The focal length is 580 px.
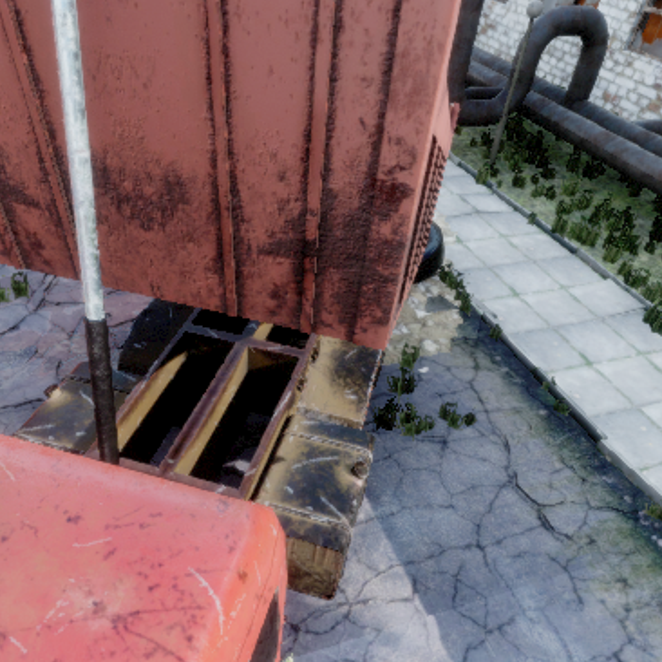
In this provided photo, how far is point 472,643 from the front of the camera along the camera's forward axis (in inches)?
209

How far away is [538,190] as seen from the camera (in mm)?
14404

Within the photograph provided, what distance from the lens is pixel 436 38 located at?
8.52 feet

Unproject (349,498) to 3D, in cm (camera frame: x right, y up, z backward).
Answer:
(16, -144, -478)

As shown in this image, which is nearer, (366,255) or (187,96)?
(187,96)

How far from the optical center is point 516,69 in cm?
1404

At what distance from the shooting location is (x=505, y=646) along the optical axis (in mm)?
5326

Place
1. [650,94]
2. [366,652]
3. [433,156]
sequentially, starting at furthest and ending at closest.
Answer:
[650,94], [366,652], [433,156]

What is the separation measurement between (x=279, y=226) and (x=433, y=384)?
18.5 ft

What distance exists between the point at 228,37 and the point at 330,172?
2.40ft

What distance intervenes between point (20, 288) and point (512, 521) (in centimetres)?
809

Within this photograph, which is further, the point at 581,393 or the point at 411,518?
the point at 581,393

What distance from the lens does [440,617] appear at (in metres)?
5.50

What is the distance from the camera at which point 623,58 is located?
62.4 feet

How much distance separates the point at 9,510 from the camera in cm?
180

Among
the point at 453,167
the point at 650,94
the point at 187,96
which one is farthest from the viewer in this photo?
the point at 650,94

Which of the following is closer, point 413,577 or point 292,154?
point 292,154

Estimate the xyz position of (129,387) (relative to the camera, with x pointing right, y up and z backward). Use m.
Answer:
(-2.01, -0.59, -5.61)

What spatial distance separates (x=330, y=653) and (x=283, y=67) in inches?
188

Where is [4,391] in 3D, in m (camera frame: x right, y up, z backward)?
(-4.38, -0.84, -7.49)

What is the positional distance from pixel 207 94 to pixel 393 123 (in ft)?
3.00

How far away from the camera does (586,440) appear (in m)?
7.86

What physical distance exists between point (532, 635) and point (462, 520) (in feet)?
4.76
